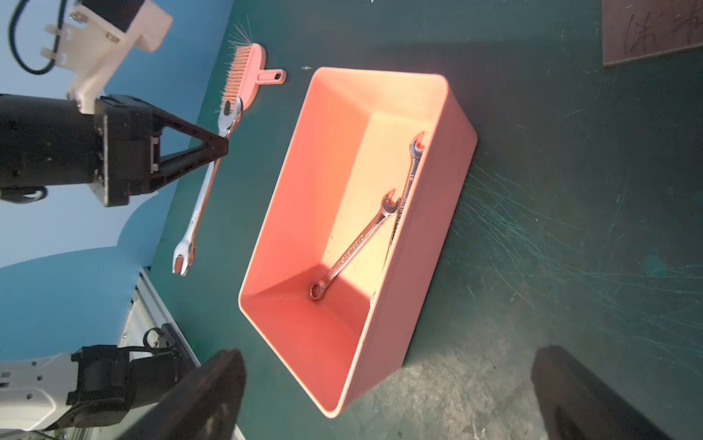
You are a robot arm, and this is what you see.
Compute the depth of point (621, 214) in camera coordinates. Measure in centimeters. The camera is 19.0 cm from point (621, 214).
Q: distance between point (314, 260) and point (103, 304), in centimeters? I'd say 62.9 cm.
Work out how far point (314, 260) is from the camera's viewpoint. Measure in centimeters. Roughly 36.6 cm.
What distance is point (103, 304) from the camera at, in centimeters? Somewhere near 73.7 cm.
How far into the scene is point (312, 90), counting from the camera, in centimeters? Point (312, 90) sits about 30.0 cm away.
